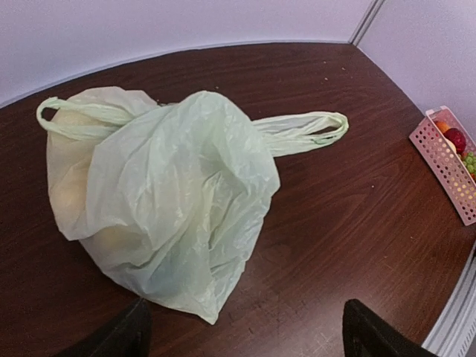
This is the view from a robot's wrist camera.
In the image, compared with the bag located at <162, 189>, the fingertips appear lower.
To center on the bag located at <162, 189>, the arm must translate left.
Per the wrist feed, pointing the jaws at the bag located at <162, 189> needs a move up.
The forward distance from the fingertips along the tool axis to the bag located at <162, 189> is 9.6 cm.
